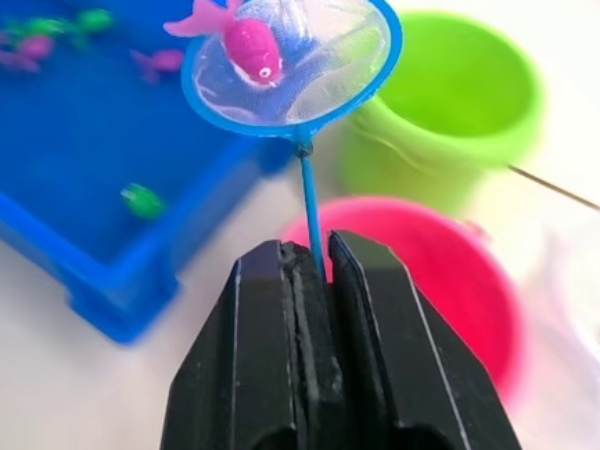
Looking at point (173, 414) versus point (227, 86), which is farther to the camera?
point (227, 86)

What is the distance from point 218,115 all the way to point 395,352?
0.121m

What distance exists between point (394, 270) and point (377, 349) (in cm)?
1.4

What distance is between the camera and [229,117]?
16.7 cm

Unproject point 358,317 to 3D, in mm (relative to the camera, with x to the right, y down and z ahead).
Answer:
(7, 12, 69)

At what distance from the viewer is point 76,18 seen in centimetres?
41.4

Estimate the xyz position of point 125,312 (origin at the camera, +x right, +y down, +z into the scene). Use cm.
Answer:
(-8.9, 4.4, 27.4)

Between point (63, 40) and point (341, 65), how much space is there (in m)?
0.310

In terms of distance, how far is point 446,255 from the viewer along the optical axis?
266 mm

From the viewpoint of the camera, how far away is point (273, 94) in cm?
17.3

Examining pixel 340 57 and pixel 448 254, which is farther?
pixel 448 254

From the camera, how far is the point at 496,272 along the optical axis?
25.0 cm

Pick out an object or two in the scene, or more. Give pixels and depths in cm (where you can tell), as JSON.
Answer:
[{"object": "pink fish", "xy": [254, 45], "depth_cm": 17.9}, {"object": "net", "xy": [293, 56]}]

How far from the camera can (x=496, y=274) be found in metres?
0.250

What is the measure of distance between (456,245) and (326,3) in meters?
0.133

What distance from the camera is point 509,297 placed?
0.245 meters

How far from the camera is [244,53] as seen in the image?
7.07 inches

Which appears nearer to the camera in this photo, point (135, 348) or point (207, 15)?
point (207, 15)
